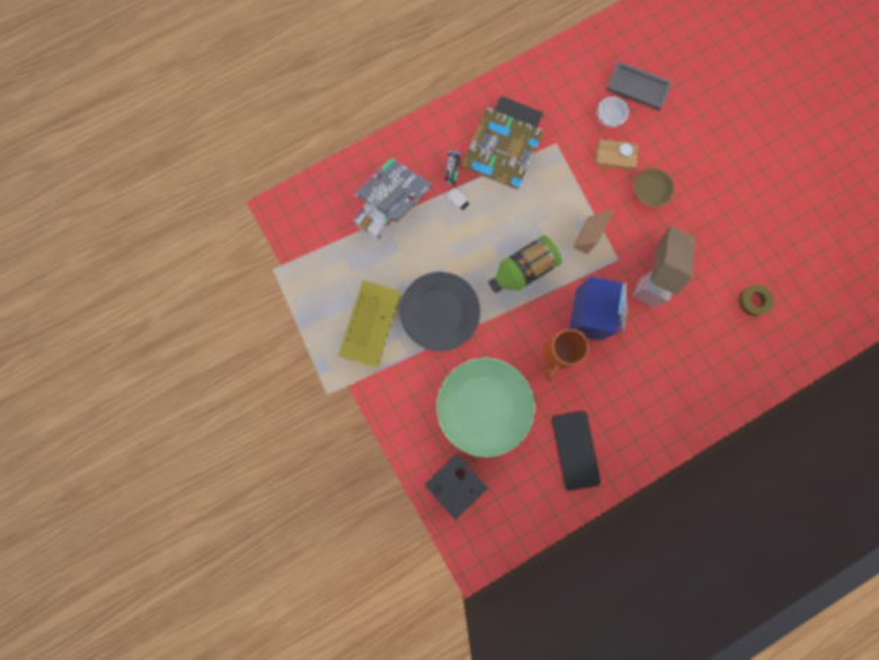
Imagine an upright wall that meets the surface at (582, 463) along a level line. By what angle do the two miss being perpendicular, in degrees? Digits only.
0
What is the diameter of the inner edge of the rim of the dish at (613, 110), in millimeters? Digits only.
59
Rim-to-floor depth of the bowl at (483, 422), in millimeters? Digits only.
40
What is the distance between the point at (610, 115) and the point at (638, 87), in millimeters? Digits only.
87
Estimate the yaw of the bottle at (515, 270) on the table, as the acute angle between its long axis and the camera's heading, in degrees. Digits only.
57
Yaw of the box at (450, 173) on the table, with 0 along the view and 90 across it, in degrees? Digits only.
7
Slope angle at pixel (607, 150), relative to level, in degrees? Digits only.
1
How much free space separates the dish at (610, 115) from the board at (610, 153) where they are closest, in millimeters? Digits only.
34
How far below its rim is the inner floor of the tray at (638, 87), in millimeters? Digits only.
8
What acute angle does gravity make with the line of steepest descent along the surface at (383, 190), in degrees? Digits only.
65
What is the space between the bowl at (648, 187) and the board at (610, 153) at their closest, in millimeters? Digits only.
13
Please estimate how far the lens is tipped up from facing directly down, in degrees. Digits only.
9
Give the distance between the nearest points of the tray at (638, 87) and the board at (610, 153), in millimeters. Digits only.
99
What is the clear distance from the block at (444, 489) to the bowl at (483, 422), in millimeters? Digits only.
11
